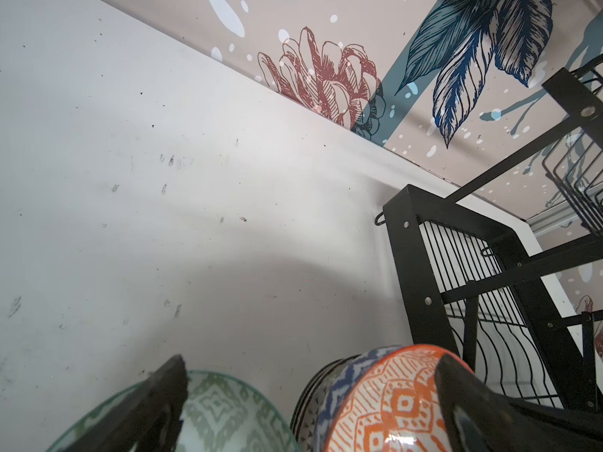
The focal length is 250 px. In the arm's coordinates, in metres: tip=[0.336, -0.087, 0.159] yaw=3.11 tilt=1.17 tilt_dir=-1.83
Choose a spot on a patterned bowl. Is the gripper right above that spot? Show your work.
Patterned bowl: at (390, 415)
Spot straight below the gripper: (220, 395)
Offset right in the picture ≈ 0.062 m
Offset up in the picture ≈ -0.013 m
Picture right, in the arm's axes = (cos(yaw), sin(yaw)) = (cos(3.11), sin(3.11)) = (-1.000, 0.032)
Picture up, in the arm's axes = (-sin(yaw), cos(yaw)) = (-0.032, -1.000)
Move = offset right × picture right + offset up × picture up = 0.062 × (-1.000, 0.032) + (-0.013) × (-0.032, -1.000) = (-0.062, 0.015) m
New position = tip + move = (0.336, -0.087) + (-0.062, 0.015) = (0.274, -0.072) m
Length of the move = √((-0.062)² + 0.015²) = 0.064 m
Lined up (within 0.02 m)? 0.064 ≥ 0.02, so no
